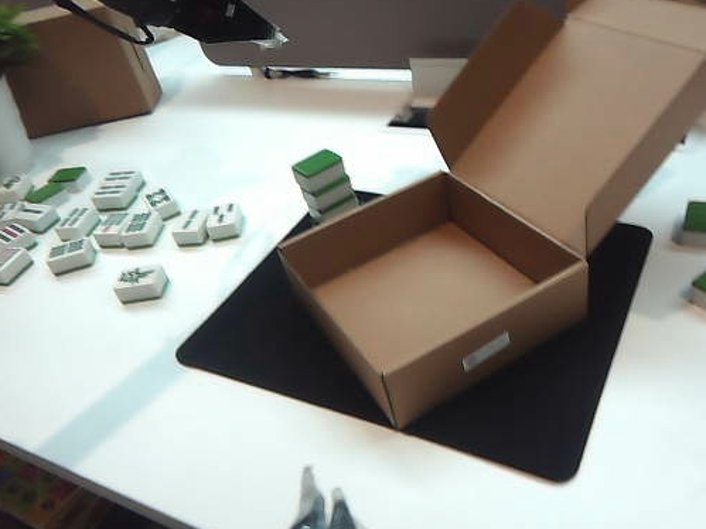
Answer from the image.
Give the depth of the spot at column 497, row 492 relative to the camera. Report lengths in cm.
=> 42.3 centimetres
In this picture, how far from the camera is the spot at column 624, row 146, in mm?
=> 509 millimetres
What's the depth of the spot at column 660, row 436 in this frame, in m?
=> 0.427 metres
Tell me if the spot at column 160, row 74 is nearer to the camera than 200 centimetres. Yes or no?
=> yes
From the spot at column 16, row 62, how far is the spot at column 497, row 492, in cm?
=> 91.2 centimetres
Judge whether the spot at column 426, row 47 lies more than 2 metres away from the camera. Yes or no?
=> no
